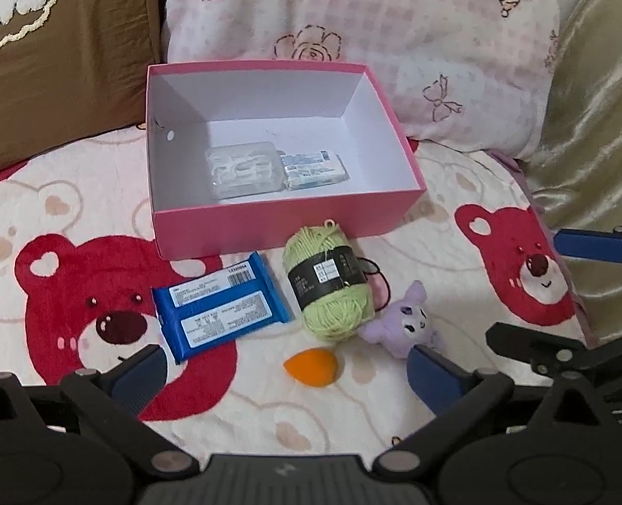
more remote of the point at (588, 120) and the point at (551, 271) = point at (588, 120)
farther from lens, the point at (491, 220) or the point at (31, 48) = point at (491, 220)
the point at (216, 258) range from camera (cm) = 42.9
